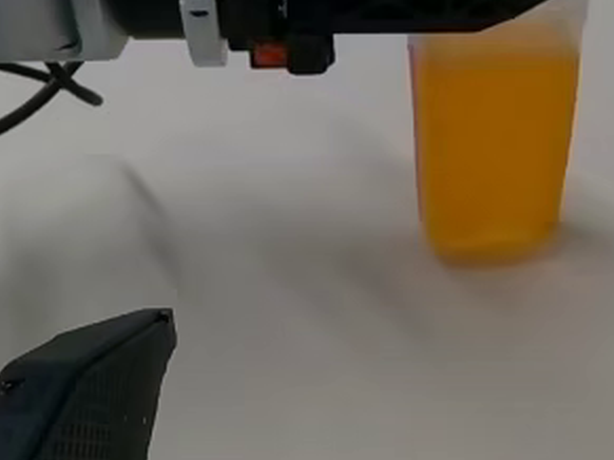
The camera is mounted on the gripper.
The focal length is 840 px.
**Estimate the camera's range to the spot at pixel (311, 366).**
Looks like 29.5 centimetres.

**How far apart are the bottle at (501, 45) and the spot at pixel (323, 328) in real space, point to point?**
Estimated: 12.0 centimetres.

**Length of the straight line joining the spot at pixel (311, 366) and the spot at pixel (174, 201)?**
Close to 13.4 centimetres.

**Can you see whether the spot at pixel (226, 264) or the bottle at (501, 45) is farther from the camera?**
I'd go with the spot at pixel (226, 264).

